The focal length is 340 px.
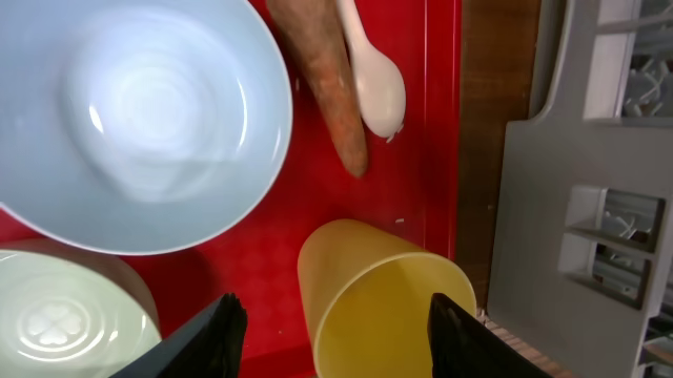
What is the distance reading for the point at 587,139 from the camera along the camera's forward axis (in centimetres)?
19.2

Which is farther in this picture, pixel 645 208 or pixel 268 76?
pixel 645 208

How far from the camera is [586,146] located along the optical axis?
0.19 m

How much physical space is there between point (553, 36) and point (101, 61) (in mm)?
264

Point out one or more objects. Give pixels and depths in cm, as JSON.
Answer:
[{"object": "carrot stick", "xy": [333, 100], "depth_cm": 18.0}, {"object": "white bowl", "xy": [137, 114], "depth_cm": 16.8}, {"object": "spoon", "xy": [376, 79], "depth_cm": 19.3}]

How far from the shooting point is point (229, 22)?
15.1cm

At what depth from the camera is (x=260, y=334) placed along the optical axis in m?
0.22

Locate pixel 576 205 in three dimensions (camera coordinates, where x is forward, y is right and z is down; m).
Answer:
(0.203, 0.144, 0.009)

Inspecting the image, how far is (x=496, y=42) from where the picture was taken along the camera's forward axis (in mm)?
226

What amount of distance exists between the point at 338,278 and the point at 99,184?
0.12 m

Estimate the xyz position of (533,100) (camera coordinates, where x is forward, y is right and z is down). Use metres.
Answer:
(0.241, 0.139, -0.064)

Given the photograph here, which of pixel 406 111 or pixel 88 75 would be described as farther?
pixel 406 111

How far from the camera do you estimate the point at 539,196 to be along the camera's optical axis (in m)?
0.22

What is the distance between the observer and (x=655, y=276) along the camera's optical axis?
0.552ft

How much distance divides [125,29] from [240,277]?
0.14 metres

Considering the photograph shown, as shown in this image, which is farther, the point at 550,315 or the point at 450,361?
the point at 550,315

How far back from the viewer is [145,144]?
0.564 ft

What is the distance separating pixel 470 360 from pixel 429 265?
3.64 inches
